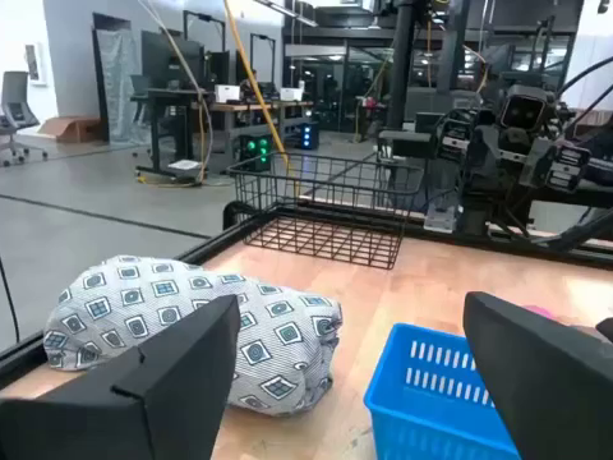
Camera-to-point at (49, 24) range?
About 4.60 m.
Relative to the camera, is the point at (105, 251) farther off than the point at (180, 312)? Return a boolean.
True
Which is nearer in depth, the point at (308, 442) or the point at (602, 422)?
The point at (602, 422).
